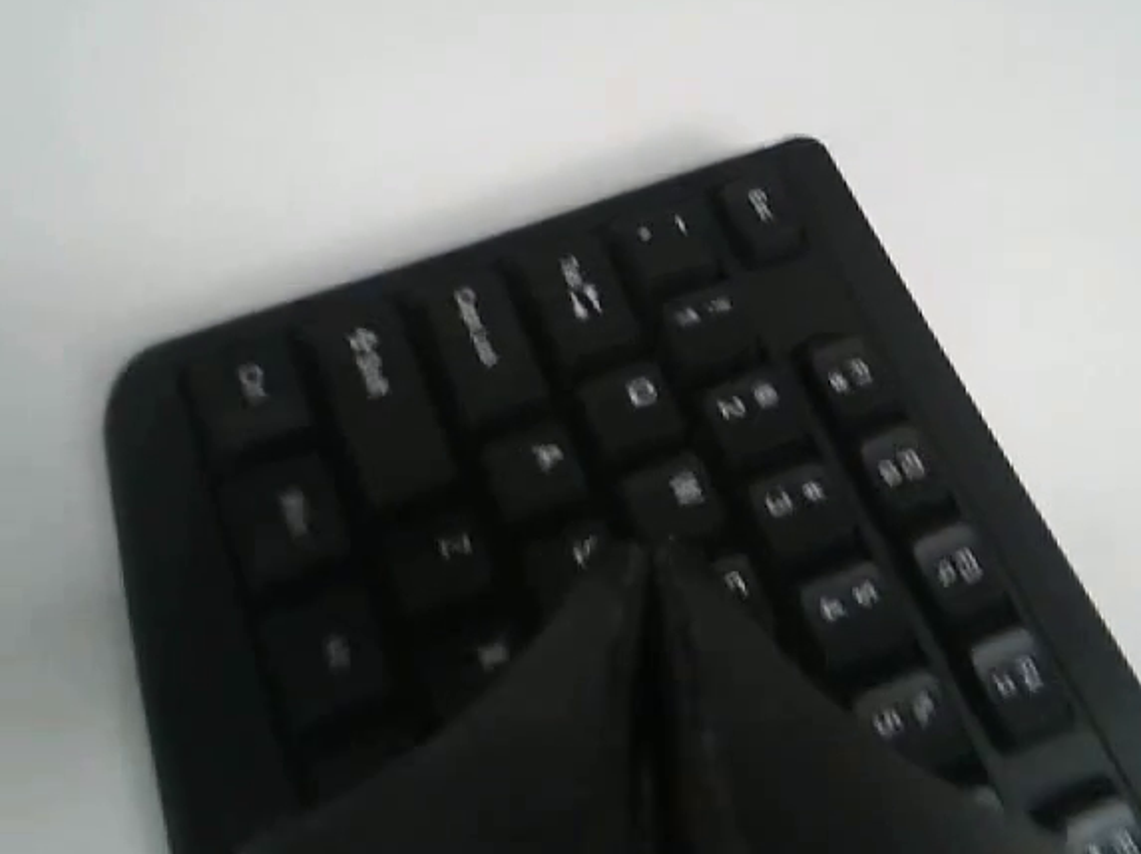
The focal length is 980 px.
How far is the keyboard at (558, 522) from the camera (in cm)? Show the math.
Physical size ≈ 15.1 cm
Opposite edges: (118, 522), (1042, 522)
Size in pixels = 1042 - 118 = 924 px
Distance from the camera = focal length · physical size / size in pixels = 980 · 15.1 / 924 = 16.0 cm
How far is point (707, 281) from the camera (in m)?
0.178
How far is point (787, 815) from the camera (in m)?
0.059
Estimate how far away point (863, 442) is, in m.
0.165
